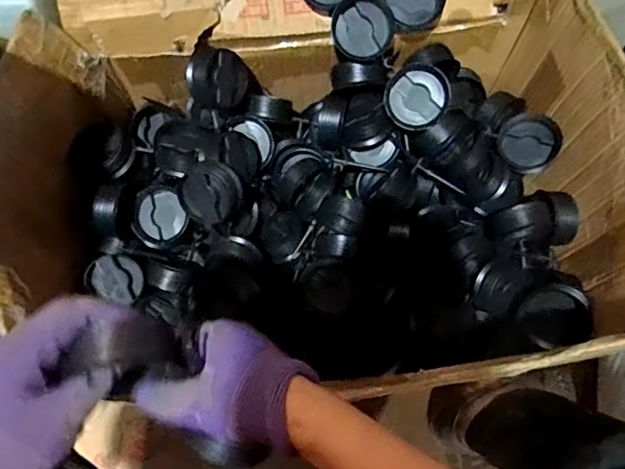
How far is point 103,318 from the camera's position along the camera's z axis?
1.007 ft

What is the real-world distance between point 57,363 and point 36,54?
1.433ft

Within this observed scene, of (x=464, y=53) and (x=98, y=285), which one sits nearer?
(x=98, y=285)

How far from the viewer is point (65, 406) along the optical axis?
0.28m

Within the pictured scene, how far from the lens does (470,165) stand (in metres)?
0.63

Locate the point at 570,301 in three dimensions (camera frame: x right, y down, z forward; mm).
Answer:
(292, 76, 578)

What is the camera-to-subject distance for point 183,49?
2.079ft

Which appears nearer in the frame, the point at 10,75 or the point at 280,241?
the point at 10,75

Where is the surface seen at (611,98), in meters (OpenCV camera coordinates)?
(0.316, -0.143, 0.540)

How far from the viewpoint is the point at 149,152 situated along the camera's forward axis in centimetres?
66.7

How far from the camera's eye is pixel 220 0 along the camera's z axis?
0.61 m

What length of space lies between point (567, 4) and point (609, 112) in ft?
0.43

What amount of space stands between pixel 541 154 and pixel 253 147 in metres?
0.37

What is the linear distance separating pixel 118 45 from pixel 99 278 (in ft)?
0.94

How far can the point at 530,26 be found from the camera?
641mm

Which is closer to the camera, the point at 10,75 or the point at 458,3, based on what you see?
the point at 10,75

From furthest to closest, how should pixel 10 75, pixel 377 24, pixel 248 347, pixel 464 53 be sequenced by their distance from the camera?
pixel 464 53 > pixel 377 24 > pixel 10 75 > pixel 248 347

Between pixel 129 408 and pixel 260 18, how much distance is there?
22.47 inches

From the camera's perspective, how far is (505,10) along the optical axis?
2.058 feet

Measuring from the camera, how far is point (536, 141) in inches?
25.65

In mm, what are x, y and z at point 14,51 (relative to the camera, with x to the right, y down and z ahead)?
(-327, -200, 560)

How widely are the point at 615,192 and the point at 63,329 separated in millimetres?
543

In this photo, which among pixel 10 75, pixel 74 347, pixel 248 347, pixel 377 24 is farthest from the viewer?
pixel 377 24
